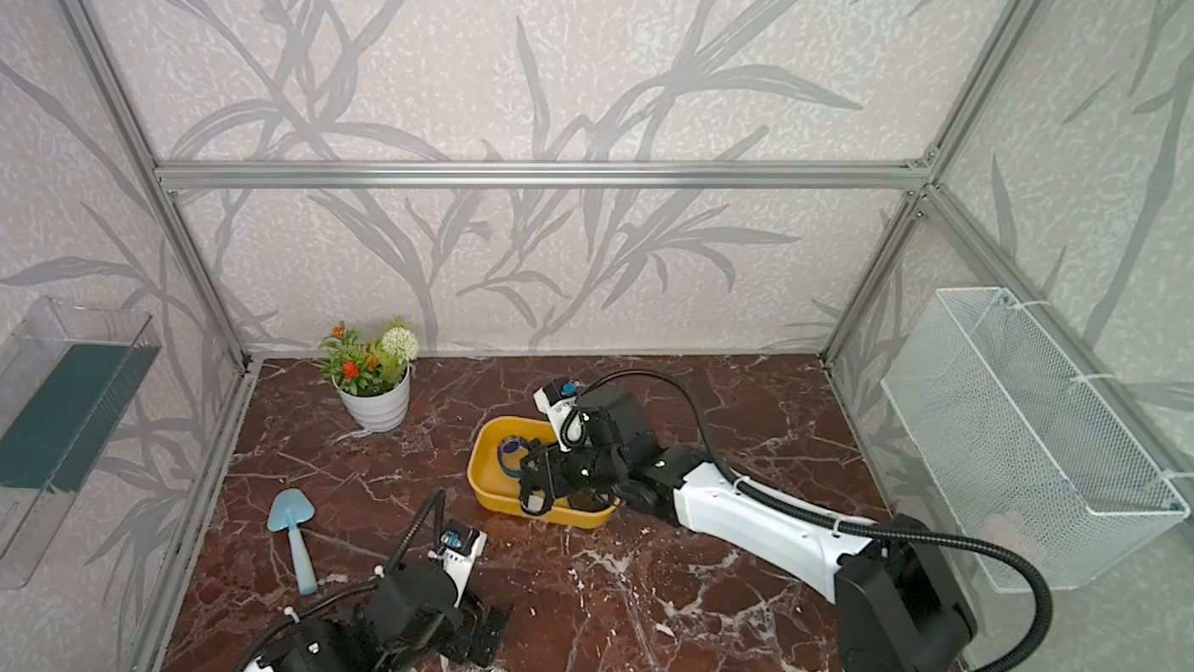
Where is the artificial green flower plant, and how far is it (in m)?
(361, 367), 1.005 m
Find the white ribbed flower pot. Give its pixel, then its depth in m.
(384, 410), 1.064 m
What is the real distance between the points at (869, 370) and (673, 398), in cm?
36.8
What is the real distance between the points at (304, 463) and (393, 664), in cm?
57.3
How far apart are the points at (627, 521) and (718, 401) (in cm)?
32.7
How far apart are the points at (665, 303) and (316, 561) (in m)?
0.774
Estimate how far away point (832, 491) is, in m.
1.037
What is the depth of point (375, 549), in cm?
97.2
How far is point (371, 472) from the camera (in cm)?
106.4
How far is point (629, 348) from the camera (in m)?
1.271
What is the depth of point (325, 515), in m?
1.009
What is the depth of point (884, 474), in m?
1.112
